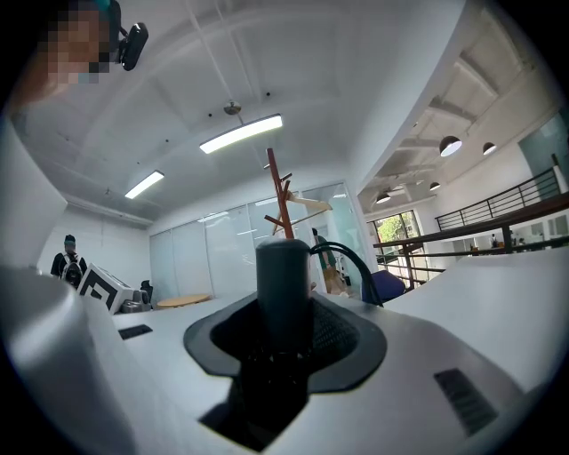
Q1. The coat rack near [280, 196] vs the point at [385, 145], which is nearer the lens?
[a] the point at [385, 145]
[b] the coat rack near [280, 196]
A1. b

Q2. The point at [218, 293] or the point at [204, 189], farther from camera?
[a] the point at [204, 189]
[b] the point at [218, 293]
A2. a

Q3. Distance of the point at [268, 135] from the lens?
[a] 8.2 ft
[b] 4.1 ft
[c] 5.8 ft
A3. a

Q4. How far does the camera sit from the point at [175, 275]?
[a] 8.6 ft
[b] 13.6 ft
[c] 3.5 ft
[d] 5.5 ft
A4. a

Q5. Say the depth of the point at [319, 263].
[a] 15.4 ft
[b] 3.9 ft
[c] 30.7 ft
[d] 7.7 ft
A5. d

